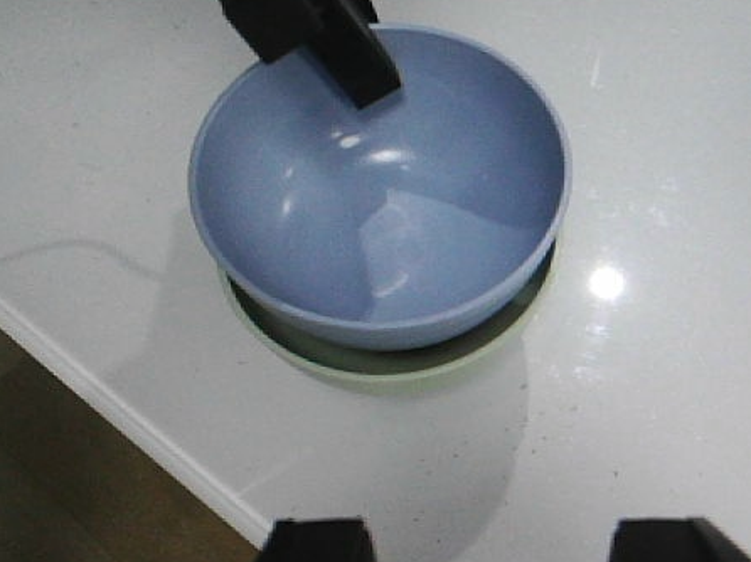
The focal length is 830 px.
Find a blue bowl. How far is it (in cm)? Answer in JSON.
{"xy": [386, 196], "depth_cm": 37.1}
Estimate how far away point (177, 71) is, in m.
0.442
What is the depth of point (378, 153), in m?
0.365
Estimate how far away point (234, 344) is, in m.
0.369
